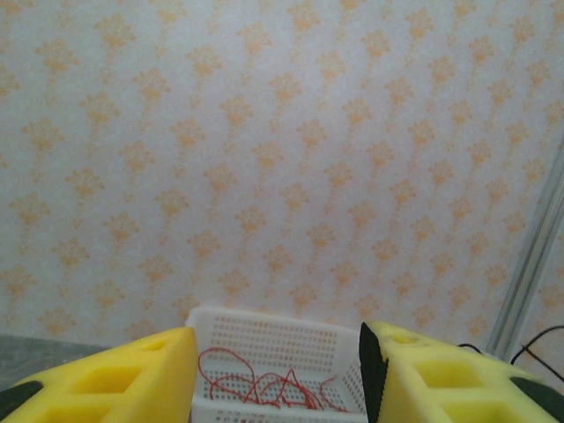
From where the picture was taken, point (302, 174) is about 65 centimeters away.
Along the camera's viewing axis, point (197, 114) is 59 centimeters out.
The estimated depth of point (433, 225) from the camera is 72 centimeters.
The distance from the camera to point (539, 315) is 74 centimeters.
